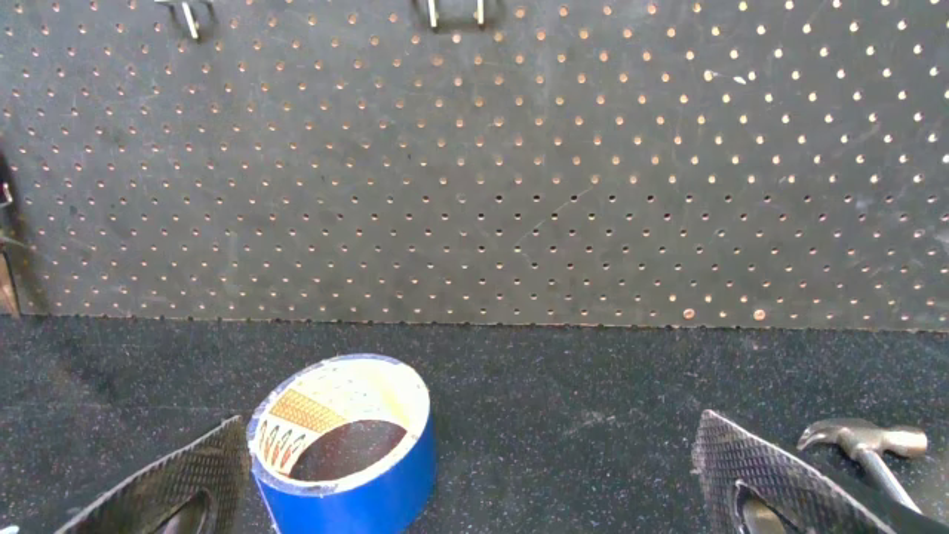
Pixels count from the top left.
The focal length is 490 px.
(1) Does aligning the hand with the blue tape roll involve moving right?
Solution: No.
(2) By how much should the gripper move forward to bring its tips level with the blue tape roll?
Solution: 13.7 centimetres.
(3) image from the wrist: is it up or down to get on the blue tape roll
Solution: Down.
